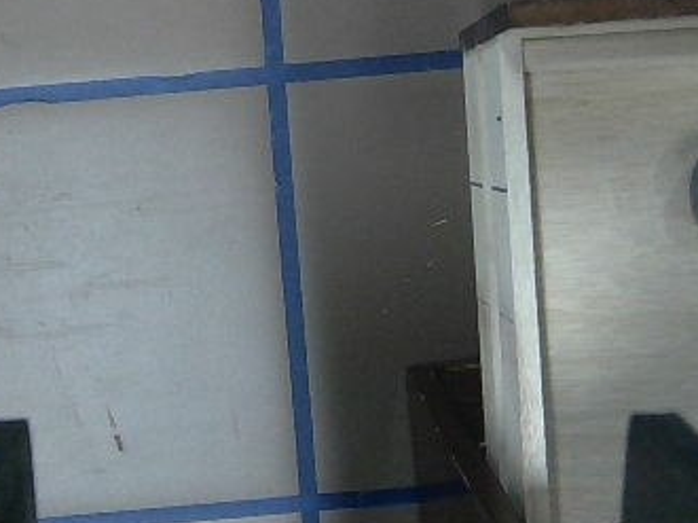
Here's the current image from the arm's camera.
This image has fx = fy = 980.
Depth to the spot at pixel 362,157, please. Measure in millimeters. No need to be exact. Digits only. 523
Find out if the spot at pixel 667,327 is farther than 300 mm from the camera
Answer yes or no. Yes
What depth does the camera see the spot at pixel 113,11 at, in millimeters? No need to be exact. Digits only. 496
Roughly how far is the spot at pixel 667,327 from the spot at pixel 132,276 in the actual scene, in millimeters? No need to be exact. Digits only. 265
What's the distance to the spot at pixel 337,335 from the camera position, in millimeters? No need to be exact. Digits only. 534
